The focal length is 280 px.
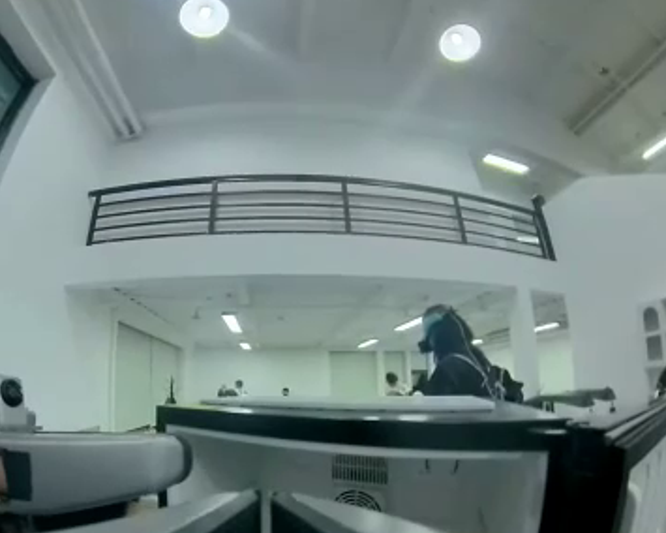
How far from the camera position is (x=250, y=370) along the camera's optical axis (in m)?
6.727

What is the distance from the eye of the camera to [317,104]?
161.67 inches

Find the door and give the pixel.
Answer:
[642,473]

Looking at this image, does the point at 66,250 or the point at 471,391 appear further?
the point at 66,250

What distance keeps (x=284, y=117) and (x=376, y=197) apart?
73.39 inches

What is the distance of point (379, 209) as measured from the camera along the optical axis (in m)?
3.715

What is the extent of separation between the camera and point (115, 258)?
260.5cm

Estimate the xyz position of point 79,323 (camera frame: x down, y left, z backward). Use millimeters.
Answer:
(503, 3049, -2549)

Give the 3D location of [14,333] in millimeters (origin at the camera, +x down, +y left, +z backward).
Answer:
(367, 2821, -1515)

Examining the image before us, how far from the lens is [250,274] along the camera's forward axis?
2.842 metres

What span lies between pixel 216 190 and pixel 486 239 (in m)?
3.618

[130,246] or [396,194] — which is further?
[396,194]

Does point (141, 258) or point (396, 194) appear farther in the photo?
point (396, 194)

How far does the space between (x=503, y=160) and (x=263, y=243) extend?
523.1cm

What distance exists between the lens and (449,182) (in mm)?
4290

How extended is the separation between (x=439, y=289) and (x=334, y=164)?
6.925 feet

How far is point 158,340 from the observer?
17.144 ft

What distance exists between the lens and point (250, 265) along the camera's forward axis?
2866mm
